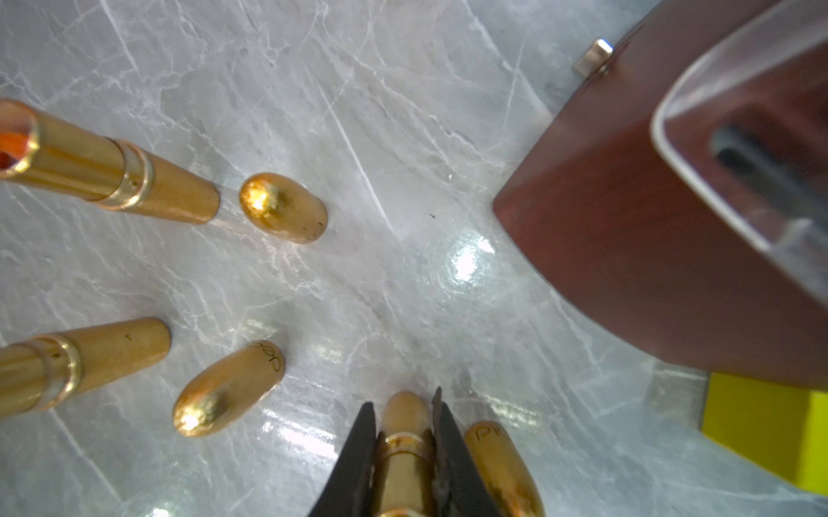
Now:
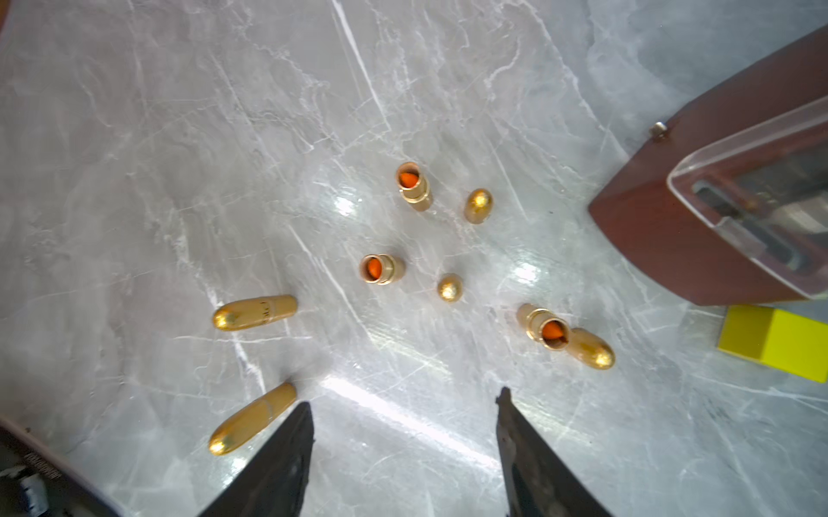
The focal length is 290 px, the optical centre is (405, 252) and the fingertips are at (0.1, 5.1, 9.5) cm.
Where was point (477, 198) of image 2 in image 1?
[251, 192]
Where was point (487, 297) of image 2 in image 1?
[327, 381]
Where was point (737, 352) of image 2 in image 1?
[737, 451]
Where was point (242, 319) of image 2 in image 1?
out of view
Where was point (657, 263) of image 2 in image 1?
[609, 300]
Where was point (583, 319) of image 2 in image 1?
[495, 404]
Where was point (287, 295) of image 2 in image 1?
out of view
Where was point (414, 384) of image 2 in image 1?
out of view
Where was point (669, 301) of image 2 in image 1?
[626, 359]
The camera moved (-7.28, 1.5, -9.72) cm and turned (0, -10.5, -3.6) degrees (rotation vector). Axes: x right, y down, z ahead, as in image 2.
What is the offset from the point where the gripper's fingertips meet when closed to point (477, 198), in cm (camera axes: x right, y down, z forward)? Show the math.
Match in image 1: (251, 192)
Lens distortion: small
With the camera's turn undone = (251, 192) rotated by (0, 10.5, 3.6) degrees = (317, 189)
Parallax in x = 317 - 477 = -160 px
Pixels from centre = 317 - 405 = -88 px
Depth = (focal length · move right - pixels from centre · move ahead) / parallax = (290 · (-7.28) - (-88) · (-9.72)) / (-160) = (-2111.2 - 855.36) / (-160) = -2966.56 / (-160) = 18.5 cm
Right of the camera ≈ 4.6 cm
Down from the camera ≈ -3.2 cm
From the fingertips = (right, down, depth) - fingertips = (4.6, -3.2, 18.5) - (0.1, 5.1, 9.5) = (4.5, -8.3, 9.0) cm
Between the fingers? no
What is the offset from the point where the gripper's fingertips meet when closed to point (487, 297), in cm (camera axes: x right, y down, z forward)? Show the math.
Match in image 1: (327, 381)
Lens distortion: small
With the camera's turn undone = (327, 381) rotated by (0, 10.5, 3.6) degrees = (374, 373)
Parallax in x = 374 - 487 = -113 px
Pixels from centre = 374 - 405 = -31 px
Depth = (focal length · move right - pixels from centre · move ahead) / parallax = (290 · (-7.28) - (-31) · (-9.72)) / (-113) = (-2111.2 - 301.32) / (-113) = -2412.52 / (-113) = 21.3 cm
Right of the camera ≈ 6.0 cm
Down from the camera ≈ 3.1 cm
From the fingertips = (right, down, depth) - fingertips = (6.0, 3.1, 21.3) - (0.1, 5.1, 9.5) = (5.9, -2.0, 11.8) cm
Between the fingers? no
